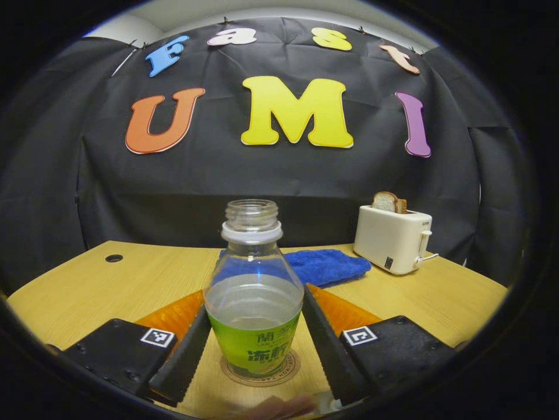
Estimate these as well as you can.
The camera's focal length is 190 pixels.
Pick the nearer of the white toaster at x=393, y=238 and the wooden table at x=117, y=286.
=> The wooden table.
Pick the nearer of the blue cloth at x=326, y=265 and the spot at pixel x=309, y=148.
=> The blue cloth at x=326, y=265.
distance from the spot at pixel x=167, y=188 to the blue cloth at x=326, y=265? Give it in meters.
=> 0.475 m.
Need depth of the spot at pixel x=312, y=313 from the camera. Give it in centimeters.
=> 11.0 cm.
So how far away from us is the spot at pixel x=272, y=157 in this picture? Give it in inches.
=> 19.2 in.
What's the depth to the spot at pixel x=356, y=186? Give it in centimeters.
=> 53.0 cm.
